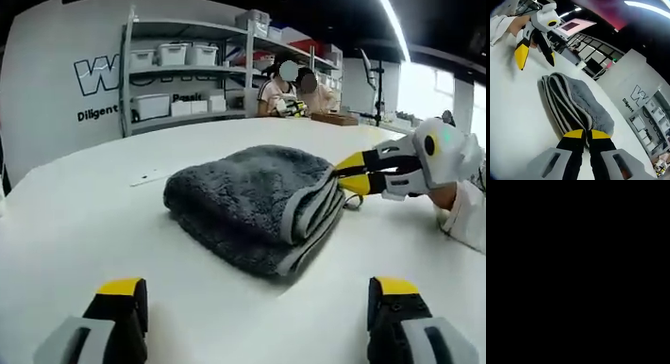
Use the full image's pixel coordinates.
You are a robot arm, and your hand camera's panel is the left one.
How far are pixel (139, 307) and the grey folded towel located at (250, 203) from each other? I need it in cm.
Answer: about 11.9 centimeters
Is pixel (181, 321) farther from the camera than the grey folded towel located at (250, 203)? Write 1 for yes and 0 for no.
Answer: 0
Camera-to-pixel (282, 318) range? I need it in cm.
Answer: about 11.0 centimeters
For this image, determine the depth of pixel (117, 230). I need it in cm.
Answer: about 19.7 centimeters
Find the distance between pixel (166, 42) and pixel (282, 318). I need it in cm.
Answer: about 290.1 centimeters
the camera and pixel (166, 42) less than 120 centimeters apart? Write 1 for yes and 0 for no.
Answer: 0
